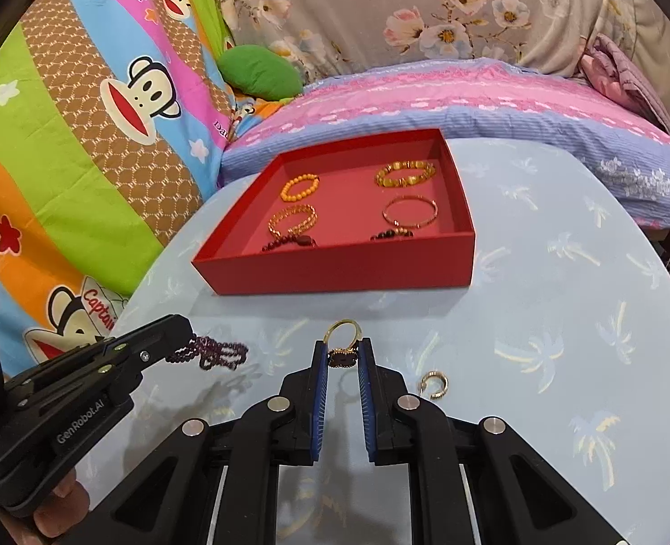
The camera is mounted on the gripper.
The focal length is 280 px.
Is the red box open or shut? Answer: The red box is open at the top.
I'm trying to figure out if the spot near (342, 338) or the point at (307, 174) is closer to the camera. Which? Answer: The spot near (342, 338)
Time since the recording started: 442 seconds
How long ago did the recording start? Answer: The recording started 442 seconds ago.
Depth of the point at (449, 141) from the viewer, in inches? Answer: 15.2 inches
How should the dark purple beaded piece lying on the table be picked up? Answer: Grip it gently and lift it slowly so the strand of beads doesn't snap or slip.
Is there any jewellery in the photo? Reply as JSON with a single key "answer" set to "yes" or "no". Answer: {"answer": "yes"}
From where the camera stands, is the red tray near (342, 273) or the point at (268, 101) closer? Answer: The red tray near (342, 273)
